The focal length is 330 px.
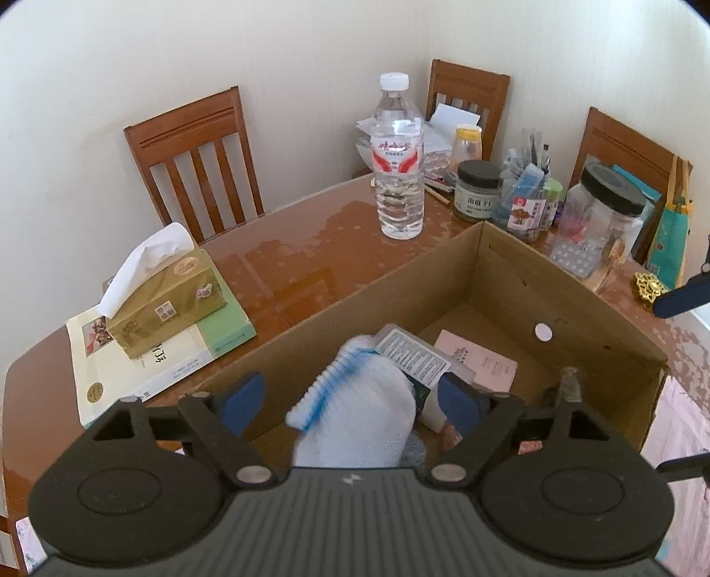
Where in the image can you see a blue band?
[338, 383]

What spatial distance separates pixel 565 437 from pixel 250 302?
36.7 centimetres

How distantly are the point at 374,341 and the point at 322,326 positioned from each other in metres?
0.05

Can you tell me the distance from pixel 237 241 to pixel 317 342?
30.1 cm

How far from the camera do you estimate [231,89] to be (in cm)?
84.6

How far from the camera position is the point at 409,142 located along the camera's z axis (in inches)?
13.45

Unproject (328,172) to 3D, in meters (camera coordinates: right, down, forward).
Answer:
(-0.094, -0.514, 1.286)

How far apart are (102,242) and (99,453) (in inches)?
46.58

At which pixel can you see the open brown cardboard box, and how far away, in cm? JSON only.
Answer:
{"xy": [488, 266], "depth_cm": 30.7}

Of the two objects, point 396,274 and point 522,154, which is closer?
point 396,274

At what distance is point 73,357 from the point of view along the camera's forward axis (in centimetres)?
30.1

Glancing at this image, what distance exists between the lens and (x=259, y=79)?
0.90 m

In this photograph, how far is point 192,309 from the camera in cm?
32.2

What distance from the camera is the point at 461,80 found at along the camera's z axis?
1057mm

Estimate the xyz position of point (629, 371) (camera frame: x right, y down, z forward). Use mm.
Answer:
(237, 62, 202)

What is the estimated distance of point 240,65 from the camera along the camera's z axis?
83.1 cm

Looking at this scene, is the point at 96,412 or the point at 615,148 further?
the point at 615,148

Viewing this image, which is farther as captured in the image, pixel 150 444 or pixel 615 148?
pixel 615 148

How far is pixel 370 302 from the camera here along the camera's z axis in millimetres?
246
